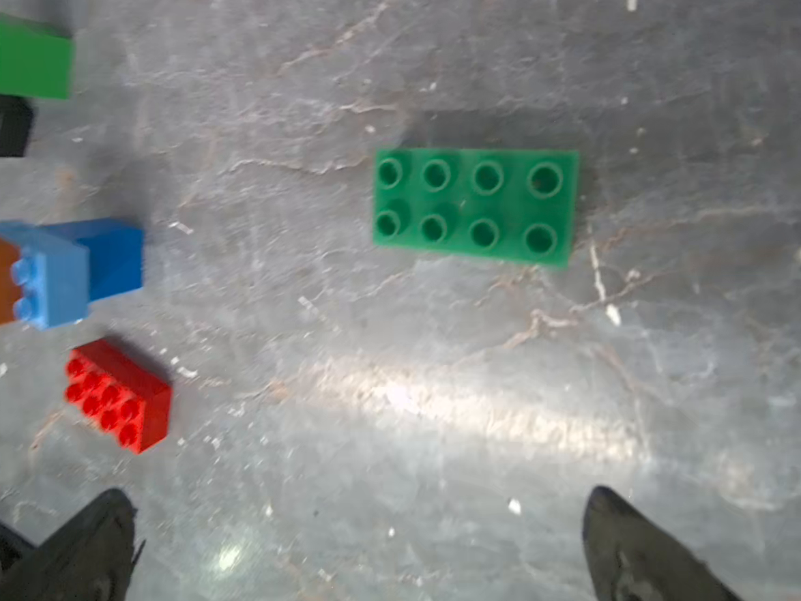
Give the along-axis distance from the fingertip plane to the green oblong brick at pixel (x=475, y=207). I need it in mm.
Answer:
72 mm.
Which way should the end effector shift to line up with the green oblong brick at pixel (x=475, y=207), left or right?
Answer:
Right.
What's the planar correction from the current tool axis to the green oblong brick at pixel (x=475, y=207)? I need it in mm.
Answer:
Right by 35 mm, up by 34 mm.
